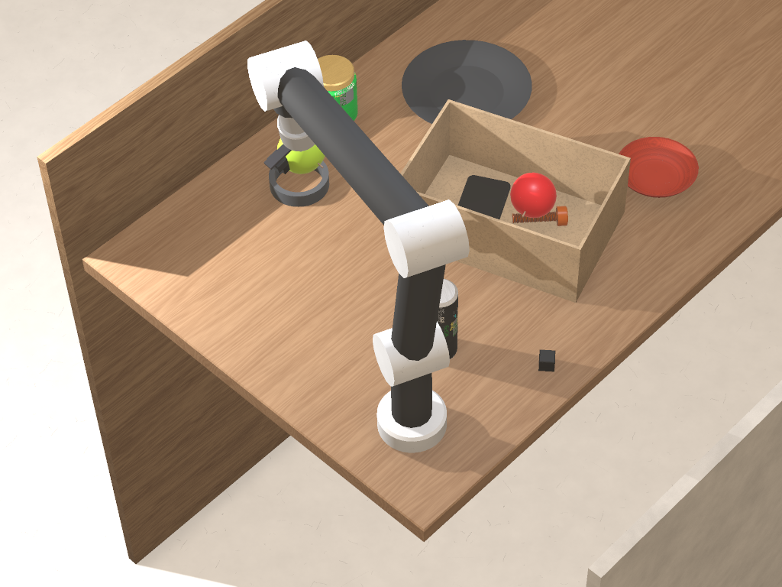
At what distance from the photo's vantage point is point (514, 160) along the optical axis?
2.993m

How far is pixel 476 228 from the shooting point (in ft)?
9.312

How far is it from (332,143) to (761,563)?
0.937m

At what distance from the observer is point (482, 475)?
266.5 cm

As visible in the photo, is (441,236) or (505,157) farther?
(505,157)

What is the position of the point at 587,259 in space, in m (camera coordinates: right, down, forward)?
(0.290, -0.050, 2.835)

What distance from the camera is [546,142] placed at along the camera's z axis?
293.2 centimetres

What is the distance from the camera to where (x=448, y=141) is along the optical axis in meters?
3.025

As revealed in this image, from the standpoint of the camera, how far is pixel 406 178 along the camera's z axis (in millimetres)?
2889

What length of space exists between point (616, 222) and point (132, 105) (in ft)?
2.471

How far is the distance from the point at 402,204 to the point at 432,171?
662mm

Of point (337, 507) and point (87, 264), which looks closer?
point (87, 264)

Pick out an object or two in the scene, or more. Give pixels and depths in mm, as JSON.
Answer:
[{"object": "bolt", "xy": [550, 216], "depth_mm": 2940}, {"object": "block", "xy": [547, 360], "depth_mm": 2763}]

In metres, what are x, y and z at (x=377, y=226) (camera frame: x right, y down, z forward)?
(-0.021, -0.103, 2.963)

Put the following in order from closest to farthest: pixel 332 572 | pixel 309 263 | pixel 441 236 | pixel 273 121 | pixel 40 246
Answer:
pixel 441 236 < pixel 309 263 < pixel 273 121 < pixel 332 572 < pixel 40 246

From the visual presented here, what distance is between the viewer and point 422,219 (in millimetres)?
2310

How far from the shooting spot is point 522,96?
3.115 metres

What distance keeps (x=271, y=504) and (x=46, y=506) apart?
0.434 metres
